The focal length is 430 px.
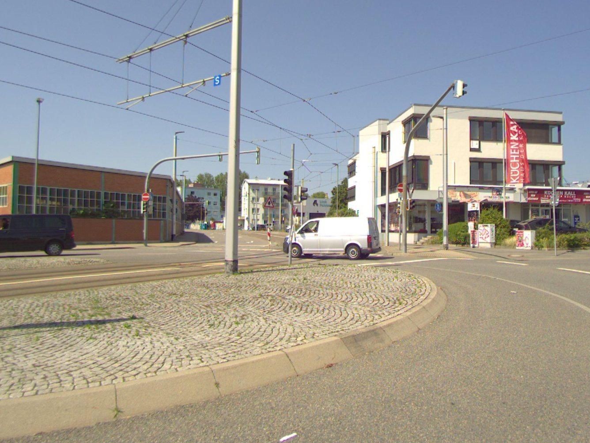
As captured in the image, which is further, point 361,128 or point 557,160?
point 361,128

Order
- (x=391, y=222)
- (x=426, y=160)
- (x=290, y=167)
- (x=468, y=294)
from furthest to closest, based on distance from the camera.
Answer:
(x=391, y=222) > (x=426, y=160) > (x=290, y=167) > (x=468, y=294)

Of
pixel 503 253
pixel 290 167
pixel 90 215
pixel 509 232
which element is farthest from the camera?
pixel 90 215

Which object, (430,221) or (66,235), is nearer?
(66,235)

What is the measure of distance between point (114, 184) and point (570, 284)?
33.2 metres

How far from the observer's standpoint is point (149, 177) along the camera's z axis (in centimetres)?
3819

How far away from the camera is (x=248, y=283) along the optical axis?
962 centimetres

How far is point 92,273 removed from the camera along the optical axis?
13594 mm

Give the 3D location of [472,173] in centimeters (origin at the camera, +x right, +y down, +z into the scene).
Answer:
(1805, -469, 4321)

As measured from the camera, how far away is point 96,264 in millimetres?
16511

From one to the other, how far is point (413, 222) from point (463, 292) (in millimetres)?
32949

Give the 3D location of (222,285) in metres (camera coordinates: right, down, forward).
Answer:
(-1.49, 1.28, 9.19)

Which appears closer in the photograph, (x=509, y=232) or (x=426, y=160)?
(x=509, y=232)

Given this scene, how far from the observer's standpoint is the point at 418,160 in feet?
119

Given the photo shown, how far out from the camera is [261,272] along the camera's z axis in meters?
12.0

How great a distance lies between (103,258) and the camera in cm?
1762

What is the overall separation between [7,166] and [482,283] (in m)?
32.0

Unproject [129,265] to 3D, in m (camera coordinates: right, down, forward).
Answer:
(-6.20, 1.56, 16.67)

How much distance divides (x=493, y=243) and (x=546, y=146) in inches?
681

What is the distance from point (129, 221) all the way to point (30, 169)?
7364 millimetres

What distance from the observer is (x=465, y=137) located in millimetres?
36864

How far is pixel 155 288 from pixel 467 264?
450 inches

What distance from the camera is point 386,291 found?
7889 mm
